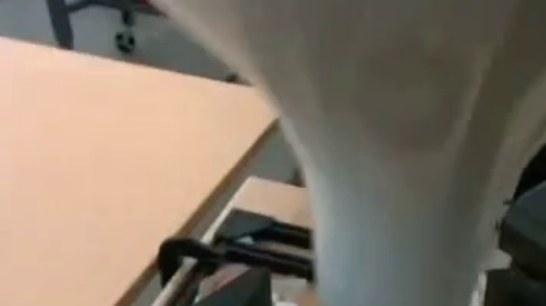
Input: Tell me the distance from the viewpoint to the spot at (177,154). Reply in plain English.
Output: In camera coordinates, the spot at (177,154) has a depth of 75.8 cm.
Input: How far away does the spot at (0,211) sit from the point where this was shot? Reply in plain English.
Output: The distance between the camera and the spot at (0,211) comes out to 64.0 cm.
Input: For this photo, is the spot at (2,179) or the spot at (76,279) closer to the camera? Reply in plain English.
Output: Between the spot at (76,279) and the spot at (2,179), the nearer to the camera turns out to be the spot at (76,279).
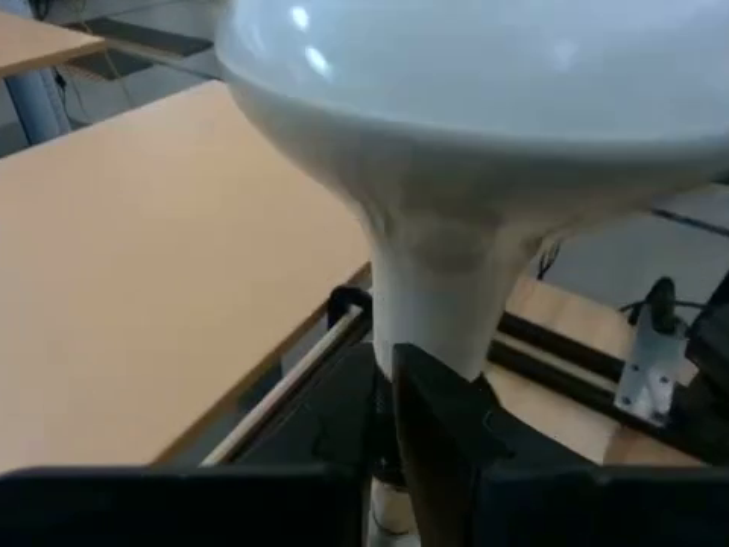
Input: Tell me the distance from the viewpoint to the spot at (11,126). Reply in plain English.
Output: In camera coordinates, the spot at (11,126) has a depth of 210.5 cm.
Input: How far away does the spot at (31,362) sit from the point where this was shot? Reply in plain English.
Output: The distance between the camera and the spot at (31,362) comes out to 53.3 cm.
Input: For this photo, is the spot at (164,63) or the spot at (498,385) closer to the camera? Reply in plain English.
Output: Between the spot at (498,385) and the spot at (164,63), the nearer to the camera turns out to be the spot at (498,385).
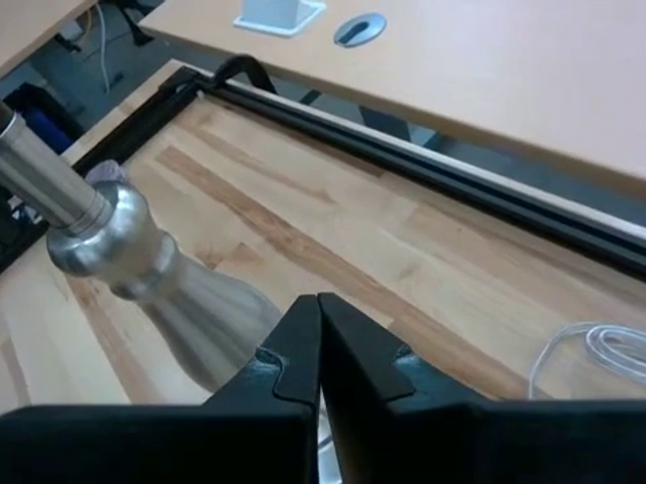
Input: Tell me the distance from the viewpoint to the spot at (55,108). Reply in plain English.
Output: In camera coordinates, the spot at (55,108) has a depth of 201.5 cm.
Input: How far away does the spot at (109,63) sit from the point where this was shot? Reply in plain English.
Output: The distance between the camera and the spot at (109,63) comes out to 285.5 cm.
Input: For this photo, is the spot at (613,217) or the spot at (318,153) closer to the camera? Reply in plain English.
Output: Between the spot at (318,153) and the spot at (613,217), the nearer to the camera turns out to be the spot at (613,217).
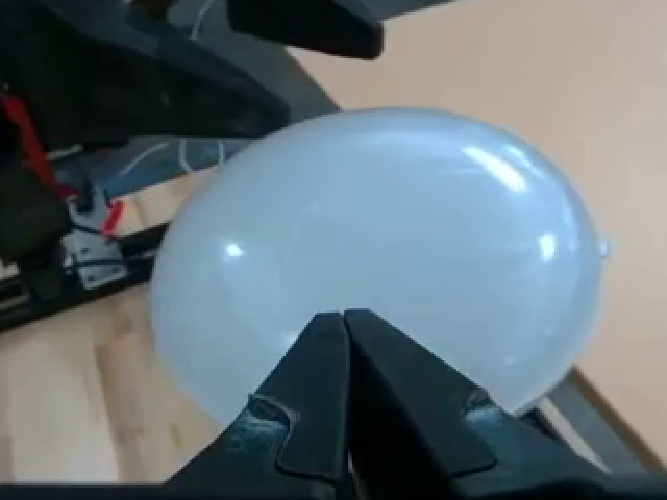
Input: Tell me the distance from the viewpoint to the spot at (413,232). Reply in plain English.
Output: In camera coordinates, the spot at (413,232) has a depth of 15.7 cm.
Input: How far away does the spot at (653,251) sit from the point where this was shot? Reply in plain English.
Output: The distance between the camera and the spot at (653,251) comes out to 74.2 cm.
Input: For this photo, is the spot at (520,342) or the spot at (467,13) closer to the camera? Reply in plain English.
Output: Between the spot at (467,13) and the spot at (520,342), the nearer to the camera turns out to be the spot at (520,342).
